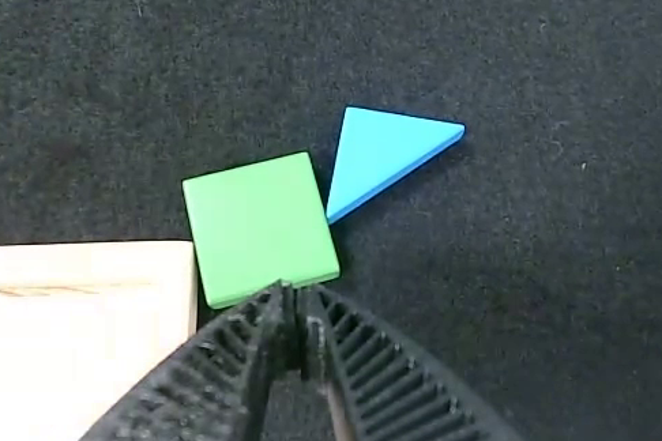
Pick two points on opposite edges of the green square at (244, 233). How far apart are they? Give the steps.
Physical span ≈ 3.5 cm
Edges: (195, 246), (324, 214)
Apparent span = sqrt((324 - 195)^2 + (246 - 214)^2) = 133 px
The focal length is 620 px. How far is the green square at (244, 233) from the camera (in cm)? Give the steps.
Depth = focal length * physical span / apparent span = 620 * 3.5 / 133 = 16.3 cm
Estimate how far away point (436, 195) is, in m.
0.18
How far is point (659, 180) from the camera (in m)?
0.18
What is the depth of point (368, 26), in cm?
19.5
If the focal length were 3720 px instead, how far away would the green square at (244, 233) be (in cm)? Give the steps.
Depth = focal length * physical span / apparent span = 3720 * 3.5 / 133 = 97.9 cm
